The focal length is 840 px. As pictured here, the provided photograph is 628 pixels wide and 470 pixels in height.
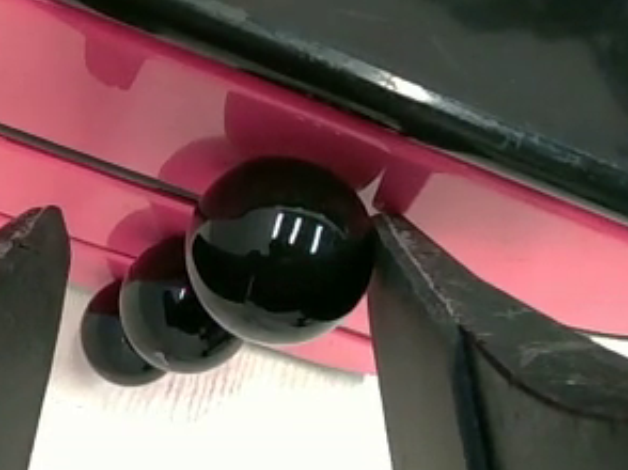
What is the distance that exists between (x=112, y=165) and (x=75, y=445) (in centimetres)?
13.6

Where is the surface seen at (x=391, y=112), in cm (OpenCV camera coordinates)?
(1.1, -1.7, 11.6)

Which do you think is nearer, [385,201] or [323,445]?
[385,201]

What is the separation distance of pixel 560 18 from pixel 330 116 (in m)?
0.041

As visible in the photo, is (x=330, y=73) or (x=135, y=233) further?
(x=135, y=233)

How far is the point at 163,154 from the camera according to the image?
144mm

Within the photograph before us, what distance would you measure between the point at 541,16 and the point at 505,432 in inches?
2.94

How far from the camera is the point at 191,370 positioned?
191 mm

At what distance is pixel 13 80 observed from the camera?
0.422 feet

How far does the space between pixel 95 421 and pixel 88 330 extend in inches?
1.65

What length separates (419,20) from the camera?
11.8cm

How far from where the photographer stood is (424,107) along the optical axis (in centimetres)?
11.6

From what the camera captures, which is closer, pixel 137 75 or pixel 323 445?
pixel 137 75

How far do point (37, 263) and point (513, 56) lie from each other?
80 mm

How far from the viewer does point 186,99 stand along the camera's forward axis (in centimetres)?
12.2

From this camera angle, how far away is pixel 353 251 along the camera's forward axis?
0.132 metres

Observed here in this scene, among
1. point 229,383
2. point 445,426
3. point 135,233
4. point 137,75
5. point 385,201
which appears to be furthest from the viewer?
point 229,383

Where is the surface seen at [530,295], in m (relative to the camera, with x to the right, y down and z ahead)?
(0.042, 0.011, 0.170)

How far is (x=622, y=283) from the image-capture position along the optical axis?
15.3cm

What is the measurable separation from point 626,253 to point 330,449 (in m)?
0.176

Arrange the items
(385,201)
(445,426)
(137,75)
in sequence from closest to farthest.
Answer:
(445,426) < (137,75) < (385,201)

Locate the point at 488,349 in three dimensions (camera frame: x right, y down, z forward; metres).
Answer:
(0.017, 0.011, 0.088)

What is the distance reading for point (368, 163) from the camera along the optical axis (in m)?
0.129
